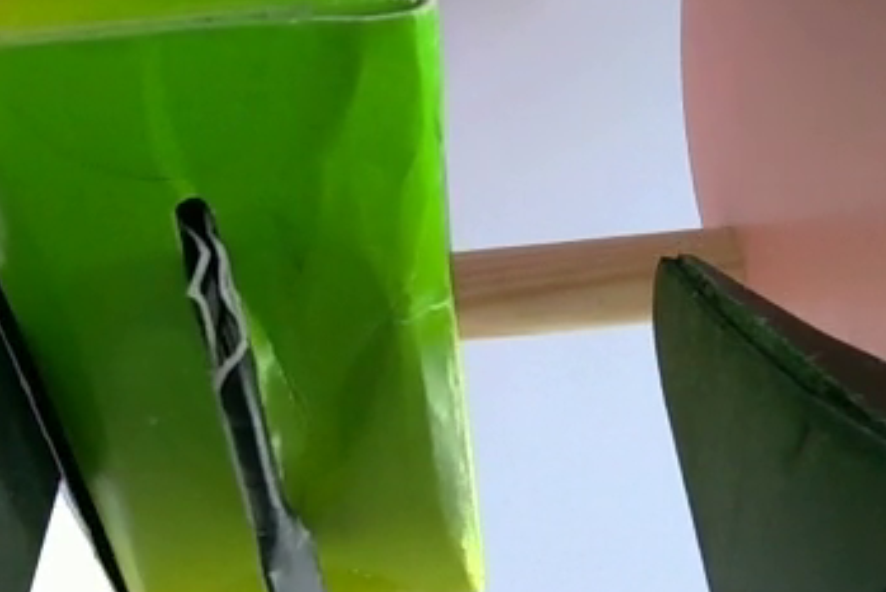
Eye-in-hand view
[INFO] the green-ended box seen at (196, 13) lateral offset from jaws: Left 1.3 cm
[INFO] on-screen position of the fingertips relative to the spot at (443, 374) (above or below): Above
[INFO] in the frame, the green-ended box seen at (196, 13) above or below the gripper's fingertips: Above
